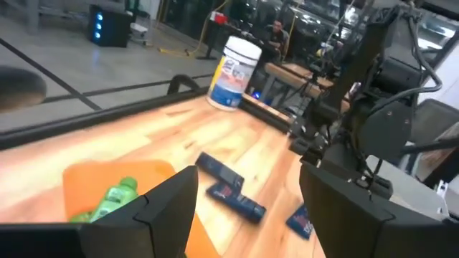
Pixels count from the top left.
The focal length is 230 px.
Query: Please provide the x, y, z coordinates, in centimeters, of the dark navy tube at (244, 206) in a frame centered at the closed fingertips of the gripper and aligned with the camera (x right, y up, z backward).
Result: (1.3, -10.5, -27.2)
